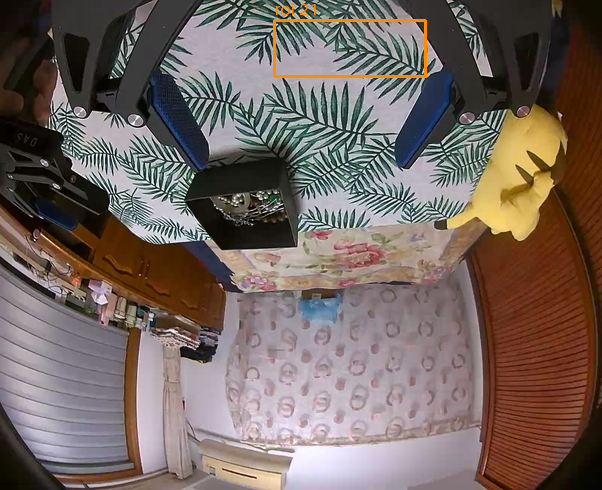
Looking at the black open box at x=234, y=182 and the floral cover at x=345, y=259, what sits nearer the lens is the black open box.
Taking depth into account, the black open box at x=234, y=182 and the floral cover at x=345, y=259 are 970 millimeters apart.
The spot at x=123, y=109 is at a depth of 54 millimeters.
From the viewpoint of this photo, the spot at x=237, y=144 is 261 millimeters away.
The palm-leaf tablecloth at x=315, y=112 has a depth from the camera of 225 millimeters.
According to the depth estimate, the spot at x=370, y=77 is 184 millimeters from the camera.
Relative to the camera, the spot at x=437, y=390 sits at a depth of 1419 millimeters.
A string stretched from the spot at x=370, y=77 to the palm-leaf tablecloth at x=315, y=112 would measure 72 millimeters.
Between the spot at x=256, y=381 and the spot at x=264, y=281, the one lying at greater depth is the spot at x=256, y=381.
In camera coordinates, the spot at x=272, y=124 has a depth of 239 millimeters.
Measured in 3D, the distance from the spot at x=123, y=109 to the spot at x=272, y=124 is 204 millimeters.
